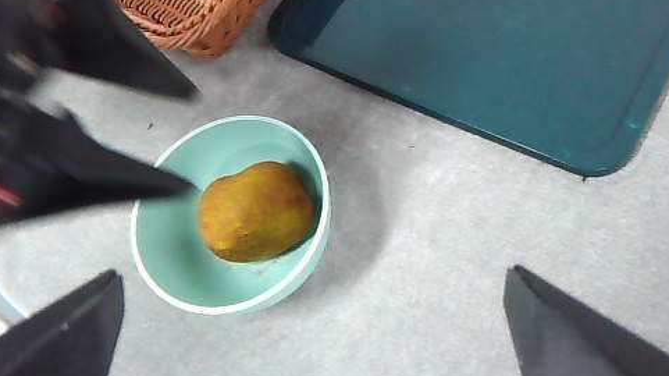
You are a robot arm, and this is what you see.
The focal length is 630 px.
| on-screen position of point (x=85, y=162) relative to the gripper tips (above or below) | Above. |
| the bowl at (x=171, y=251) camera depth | 370 millimeters. |
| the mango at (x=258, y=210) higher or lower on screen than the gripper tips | Higher. |
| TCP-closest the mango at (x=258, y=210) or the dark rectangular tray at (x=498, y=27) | The mango. |
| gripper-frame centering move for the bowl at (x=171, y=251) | 84 millimeters left and 124 millimeters down. |
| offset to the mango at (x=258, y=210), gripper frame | 33 millimeters left, 98 millimeters down and 217 millimeters forward. |
